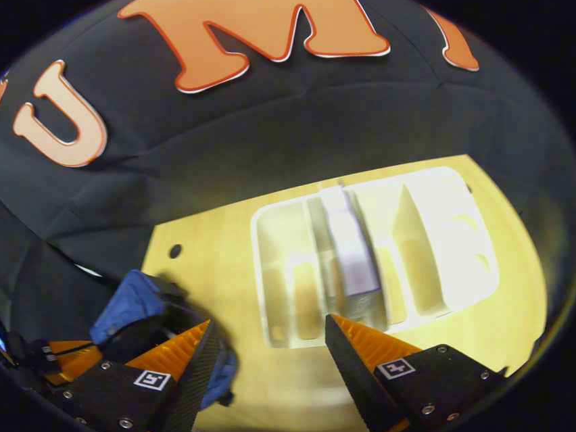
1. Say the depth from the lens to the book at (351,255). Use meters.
0.201 m.
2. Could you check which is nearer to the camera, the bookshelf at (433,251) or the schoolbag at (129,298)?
The bookshelf.
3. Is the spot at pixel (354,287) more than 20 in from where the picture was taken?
No.
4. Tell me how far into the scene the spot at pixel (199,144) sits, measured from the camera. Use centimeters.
35.9 cm.
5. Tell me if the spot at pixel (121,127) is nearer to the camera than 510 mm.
Yes.
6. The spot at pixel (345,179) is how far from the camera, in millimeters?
549 mm.
